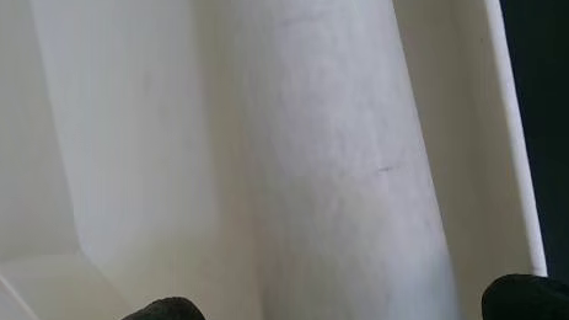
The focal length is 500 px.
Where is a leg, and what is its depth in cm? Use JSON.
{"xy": [348, 249], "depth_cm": 9.4}
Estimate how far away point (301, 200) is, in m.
0.10
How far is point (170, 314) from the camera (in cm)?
9.0
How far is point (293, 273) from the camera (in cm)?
9.7
